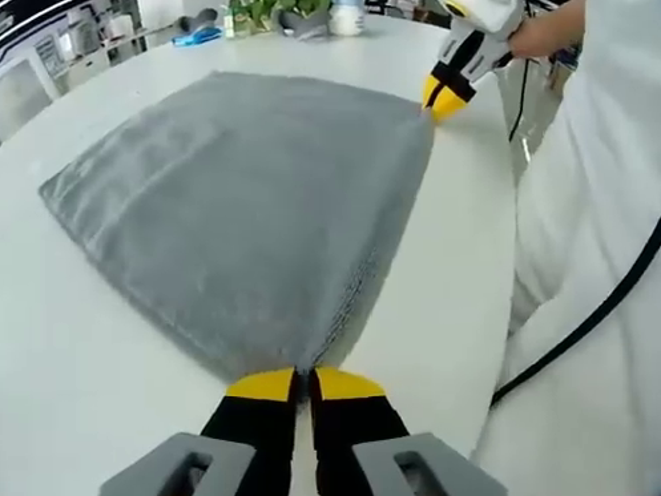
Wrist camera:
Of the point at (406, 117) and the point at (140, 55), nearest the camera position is the point at (406, 117).
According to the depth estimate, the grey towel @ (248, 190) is 19.2 centimetres from the camera.
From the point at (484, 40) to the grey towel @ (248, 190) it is 28.3 centimetres.
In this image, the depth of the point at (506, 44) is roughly 18.7 centimetres.
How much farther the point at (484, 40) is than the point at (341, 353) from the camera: 6.8 centimetres.
